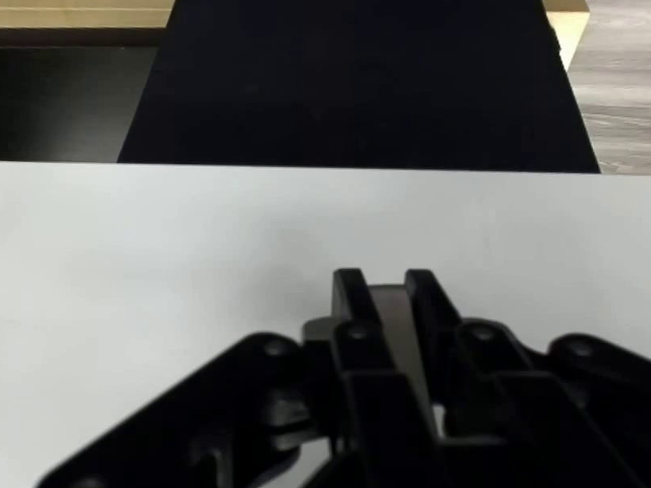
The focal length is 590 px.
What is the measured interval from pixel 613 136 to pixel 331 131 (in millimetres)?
1844

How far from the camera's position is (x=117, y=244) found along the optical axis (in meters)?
0.211

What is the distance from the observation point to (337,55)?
46.4 cm

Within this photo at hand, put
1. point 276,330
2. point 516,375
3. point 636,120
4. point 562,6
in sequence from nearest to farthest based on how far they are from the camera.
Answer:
point 516,375 < point 276,330 < point 562,6 < point 636,120

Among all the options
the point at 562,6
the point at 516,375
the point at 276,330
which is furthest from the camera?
the point at 562,6

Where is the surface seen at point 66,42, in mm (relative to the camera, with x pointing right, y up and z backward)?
(-280, 217, -617)

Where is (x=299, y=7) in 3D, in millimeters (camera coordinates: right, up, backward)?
(-23, 204, -509)

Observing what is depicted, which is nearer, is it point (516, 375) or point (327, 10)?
point (516, 375)

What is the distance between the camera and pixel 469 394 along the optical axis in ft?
0.405

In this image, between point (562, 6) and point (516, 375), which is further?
point (562, 6)

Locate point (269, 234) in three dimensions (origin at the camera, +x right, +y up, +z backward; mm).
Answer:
(-21, 4, -217)

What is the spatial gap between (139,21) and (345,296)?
581mm

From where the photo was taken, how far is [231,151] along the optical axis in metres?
0.392

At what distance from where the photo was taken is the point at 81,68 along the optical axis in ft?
2.082

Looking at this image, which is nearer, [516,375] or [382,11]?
[516,375]

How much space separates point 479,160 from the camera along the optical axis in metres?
0.394

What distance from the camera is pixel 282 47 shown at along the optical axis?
1.546ft

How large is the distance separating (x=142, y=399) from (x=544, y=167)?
309 mm

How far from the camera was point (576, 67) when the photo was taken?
1.768 metres

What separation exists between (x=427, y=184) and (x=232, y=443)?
0.506 feet

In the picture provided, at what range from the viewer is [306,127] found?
0.411m

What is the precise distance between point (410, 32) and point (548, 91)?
0.120 metres

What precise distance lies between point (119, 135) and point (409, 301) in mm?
634
